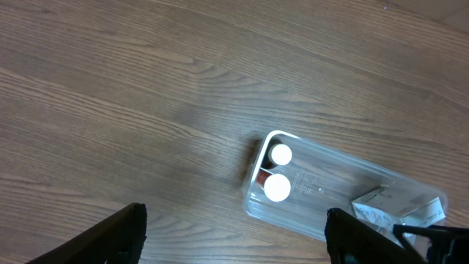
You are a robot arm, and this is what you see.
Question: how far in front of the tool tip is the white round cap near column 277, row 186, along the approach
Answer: approximately 16.9 centimeters

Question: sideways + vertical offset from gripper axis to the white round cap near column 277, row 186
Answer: 5.2 centimeters right and 12.0 centimeters down

